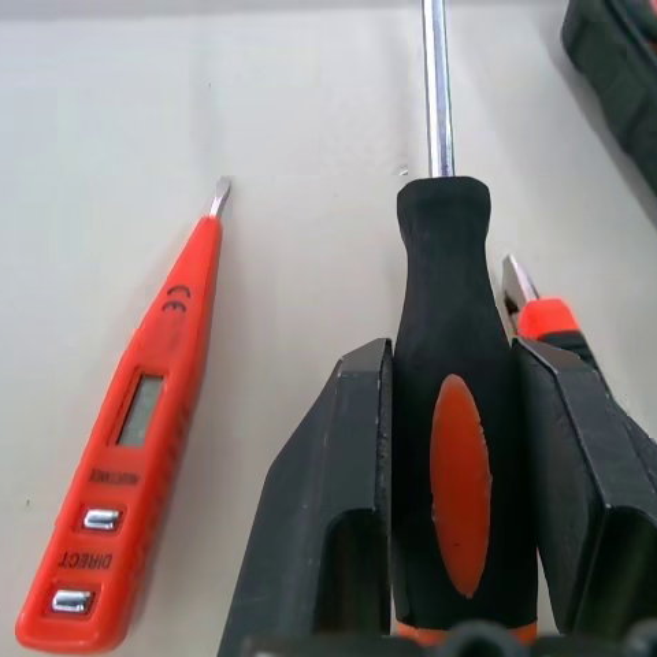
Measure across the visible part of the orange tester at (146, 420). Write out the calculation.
Actual size ≈ 1.7 cm
Endpoints: (104, 404), (184, 435)
Apparent size = √((184 − 104)² + (435 − 404)²) = 86 px
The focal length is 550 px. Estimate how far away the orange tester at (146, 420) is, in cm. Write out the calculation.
Depth = focal length × actual size / apparent size = 550 × 1.7 / 86 = 10.9 cm
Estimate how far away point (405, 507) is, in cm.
7.7
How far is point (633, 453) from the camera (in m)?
0.064
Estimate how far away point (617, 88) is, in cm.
18.0
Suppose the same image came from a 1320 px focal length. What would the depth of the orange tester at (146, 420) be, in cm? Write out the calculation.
Depth = focal length × actual size / apparent size = 1320 × 1.7 / 86 = 26.1 cm
